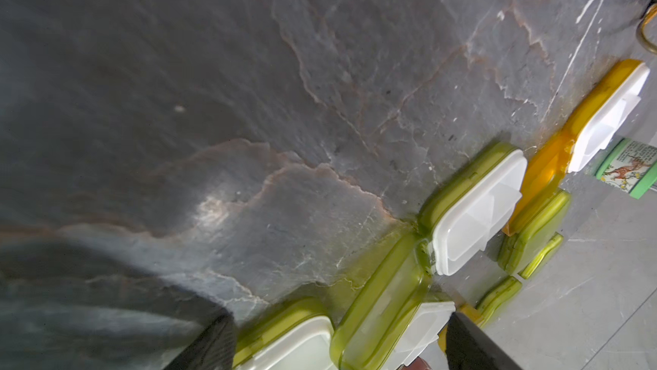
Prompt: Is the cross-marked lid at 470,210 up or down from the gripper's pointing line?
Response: Up.

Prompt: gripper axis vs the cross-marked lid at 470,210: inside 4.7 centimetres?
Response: nope

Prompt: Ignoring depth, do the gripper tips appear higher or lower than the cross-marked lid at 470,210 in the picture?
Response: Lower.

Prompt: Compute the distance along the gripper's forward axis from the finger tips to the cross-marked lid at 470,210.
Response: Approximately 4.5 centimetres.

